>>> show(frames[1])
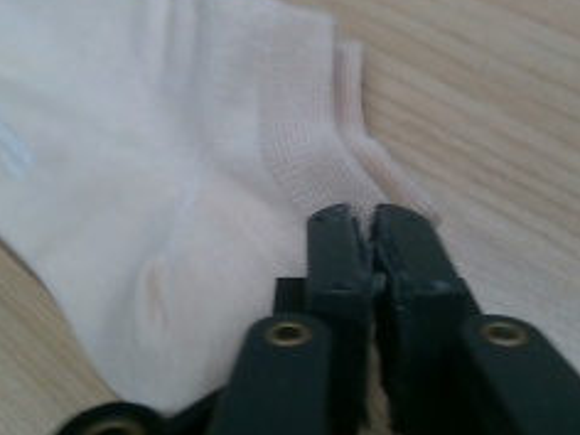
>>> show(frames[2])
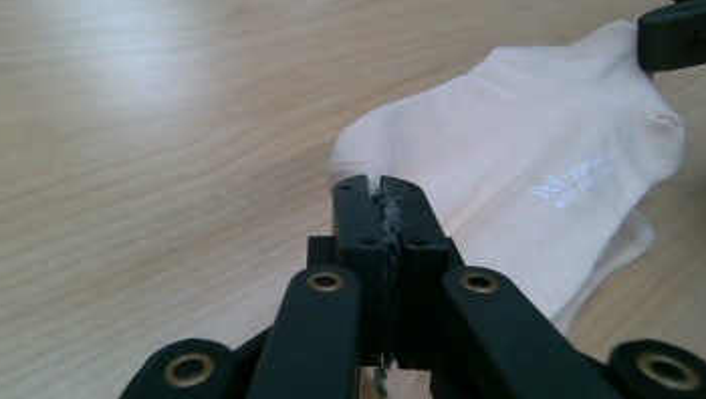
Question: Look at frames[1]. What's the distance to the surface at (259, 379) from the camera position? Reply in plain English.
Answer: Approximately 6.2 cm.

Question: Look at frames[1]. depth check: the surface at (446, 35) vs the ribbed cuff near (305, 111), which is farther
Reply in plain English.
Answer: Farther: the surface at (446, 35)

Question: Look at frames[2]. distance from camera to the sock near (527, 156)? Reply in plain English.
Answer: Estimated at 14.7 cm.

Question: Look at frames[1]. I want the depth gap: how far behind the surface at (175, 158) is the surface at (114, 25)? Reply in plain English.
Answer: The gap is 3.7 cm.

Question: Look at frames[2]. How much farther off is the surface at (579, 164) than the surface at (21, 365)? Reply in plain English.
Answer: My estimate is 2.9 cm.

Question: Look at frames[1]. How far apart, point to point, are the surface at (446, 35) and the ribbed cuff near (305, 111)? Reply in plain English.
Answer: Around 5.2 cm, point to point.

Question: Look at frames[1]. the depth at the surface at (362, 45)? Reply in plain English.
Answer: 14.5 cm from the camera.

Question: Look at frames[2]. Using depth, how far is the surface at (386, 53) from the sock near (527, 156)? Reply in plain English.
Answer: About 15.5 cm apart.

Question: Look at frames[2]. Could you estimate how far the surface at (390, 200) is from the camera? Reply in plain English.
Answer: Roughly 10.1 cm from the viewpoint.

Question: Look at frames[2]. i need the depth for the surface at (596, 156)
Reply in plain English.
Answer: Around 15.7 cm.

